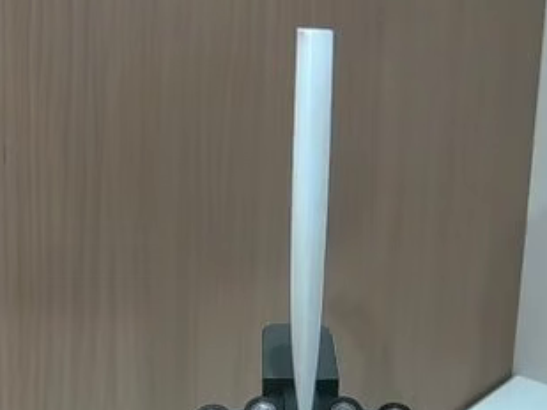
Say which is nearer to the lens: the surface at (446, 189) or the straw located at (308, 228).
The straw located at (308, 228).

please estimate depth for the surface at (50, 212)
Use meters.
0.316 m.

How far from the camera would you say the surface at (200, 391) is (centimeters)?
41.1 cm.

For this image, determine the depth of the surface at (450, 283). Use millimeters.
647 mm.

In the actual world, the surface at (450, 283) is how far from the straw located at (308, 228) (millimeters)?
521 mm.

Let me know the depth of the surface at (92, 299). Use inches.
13.4 in.

